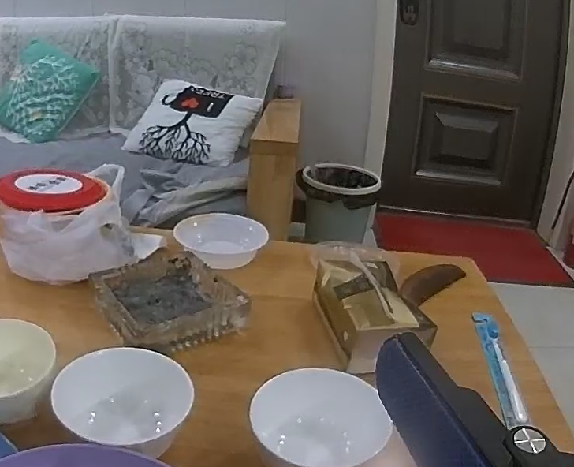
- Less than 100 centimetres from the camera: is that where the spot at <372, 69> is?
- no
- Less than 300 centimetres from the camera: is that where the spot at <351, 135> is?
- yes
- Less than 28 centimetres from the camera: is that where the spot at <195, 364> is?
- no
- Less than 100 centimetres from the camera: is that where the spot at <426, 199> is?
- no
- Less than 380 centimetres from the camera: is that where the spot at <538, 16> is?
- yes
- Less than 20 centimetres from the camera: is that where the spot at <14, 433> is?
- no
